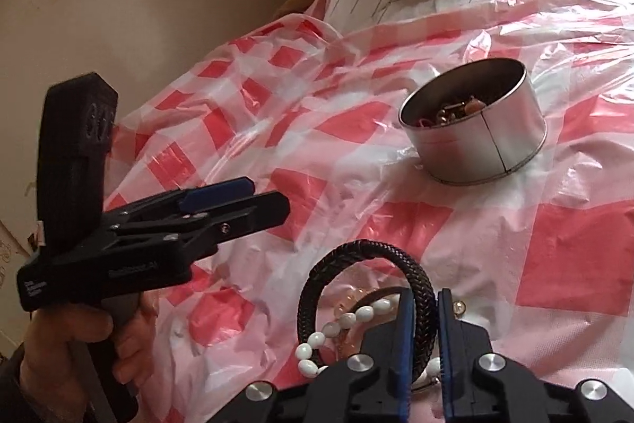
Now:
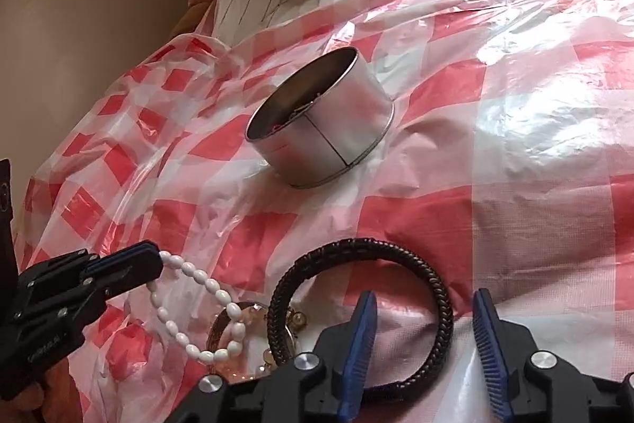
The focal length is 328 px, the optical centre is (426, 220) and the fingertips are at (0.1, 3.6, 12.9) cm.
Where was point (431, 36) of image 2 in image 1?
[573, 62]
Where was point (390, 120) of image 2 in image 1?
[545, 135]
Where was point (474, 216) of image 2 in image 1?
out of view
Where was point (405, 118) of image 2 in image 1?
[563, 136]
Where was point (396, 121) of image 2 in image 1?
[552, 138]
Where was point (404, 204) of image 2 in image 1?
[576, 214]
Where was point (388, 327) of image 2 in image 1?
[556, 324]
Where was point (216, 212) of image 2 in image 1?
[352, 193]
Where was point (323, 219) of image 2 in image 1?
[491, 219]
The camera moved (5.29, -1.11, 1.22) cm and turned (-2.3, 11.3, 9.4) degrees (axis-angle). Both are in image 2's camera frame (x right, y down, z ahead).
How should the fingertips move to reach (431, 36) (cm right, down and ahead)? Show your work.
In image 1: (573, 62)
Lens distortion: too large to triangulate
Depth by eye ≈ 24.8 cm
Right of the camera ≈ 0.4 cm
Down from the camera ≈ -15.7 cm
Offset = (right, down, depth) - fingertips = (0.4, -15.7, 24.8) - (0.1, 3.6, 12.9) = (0.3, -19.3, 11.9) cm
Is that point where the fingertips would close? no
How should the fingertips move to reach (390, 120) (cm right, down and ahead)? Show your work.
In image 1: (545, 135)
Lens distortion: too large to triangulate
Depth by eye ≈ 20.5 cm
Right of the camera ≈ -2.3 cm
Down from the camera ≈ -6.5 cm
Offset = (right, down, depth) - fingertips = (-2.3, -6.5, 20.5) - (0.1, 3.6, 12.9) = (-2.4, -10.1, 7.6) cm
Is that point where the fingertips would close? no
